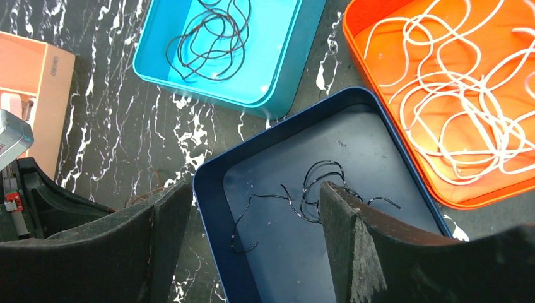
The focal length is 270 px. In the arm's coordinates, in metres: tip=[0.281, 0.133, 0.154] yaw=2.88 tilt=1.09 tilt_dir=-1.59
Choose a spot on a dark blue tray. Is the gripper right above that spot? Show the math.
Dark blue tray: at (342, 132)
Going straight down, the gripper lands at: (315, 192)
Error right in the picture ≈ 0.030 m
Error up in the picture ≈ 0.058 m
Picture right, in the arm's axes = (cos(yaw), sin(yaw)) = (cos(2.88), sin(2.88)) = (-0.966, 0.259)
Picture up, in the arm's axes = (-sin(yaw), cos(yaw)) = (-0.259, -0.966)
Move = error right × picture right + error up × picture up = 0.030 × (-0.966, 0.259) + 0.058 × (-0.259, -0.966) = (-0.044, -0.048) m
New position = tip + move = (0.281, 0.133) + (-0.044, -0.048) = (0.237, 0.085) m
Distance to move = √((-0.044)² + (-0.048)²) = 0.065 m
Lined up (within 0.02 m)? 0.065 ≥ 0.02, so no
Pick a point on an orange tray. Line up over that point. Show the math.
Orange tray: at (383, 53)
Going straight down, the gripper lands at: (315, 192)
Error right in the picture ≈ 0.073 m
Error up in the picture ≈ 0.129 m
Picture right, in the arm's axes = (cos(yaw), sin(yaw)) = (cos(2.88), sin(2.88)) = (-0.966, 0.259)
Picture up, in the arm's axes = (-sin(yaw), cos(yaw)) = (-0.259, -0.966)
Move = error right × picture right + error up × picture up = 0.073 × (-0.966, 0.259) + 0.129 × (-0.259, -0.966) = (-0.104, -0.106) m
New position = tip + move = (0.281, 0.133) + (-0.104, -0.106) = (0.177, 0.027) m
Distance to move = √((-0.104)² + (-0.106)²) = 0.148 m
Lined up before the move (within 0.02 m)? 0.148 ≥ 0.02, so no
